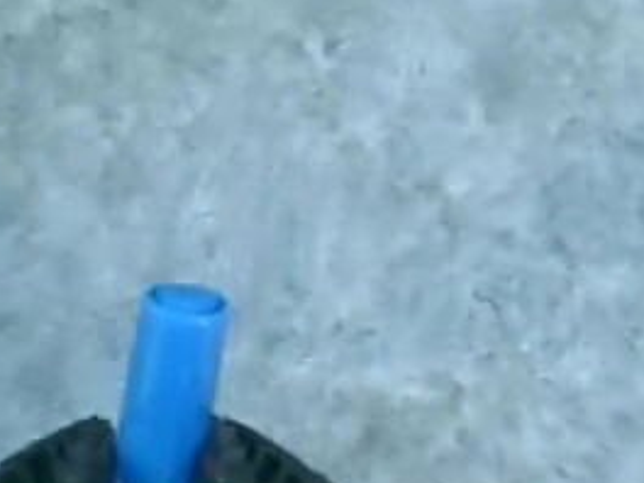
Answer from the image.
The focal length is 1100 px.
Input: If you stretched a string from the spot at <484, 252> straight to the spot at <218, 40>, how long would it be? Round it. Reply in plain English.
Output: The Euclidean distance from the spot at <484, 252> to the spot at <218, 40> measures 0.05 metres.
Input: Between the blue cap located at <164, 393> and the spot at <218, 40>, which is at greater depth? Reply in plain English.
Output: Between the blue cap located at <164, 393> and the spot at <218, 40>, the greater distance from the camera belongs to the spot at <218, 40>.
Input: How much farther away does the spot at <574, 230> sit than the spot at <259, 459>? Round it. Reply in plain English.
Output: Behind the spot at <259, 459>, at a greater camera distance, sits the spot at <574, 230>, by 0.04 metres.
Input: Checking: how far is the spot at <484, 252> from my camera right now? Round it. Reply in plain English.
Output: From where the picture was taken, the spot at <484, 252> is about 0.16 metres away.
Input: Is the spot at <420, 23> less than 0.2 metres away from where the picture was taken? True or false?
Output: True
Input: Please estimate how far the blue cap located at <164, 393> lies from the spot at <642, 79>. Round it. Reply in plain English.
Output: A string stretched from the blue cap located at <164, 393> to the spot at <642, 79> would measure 0.08 metres.
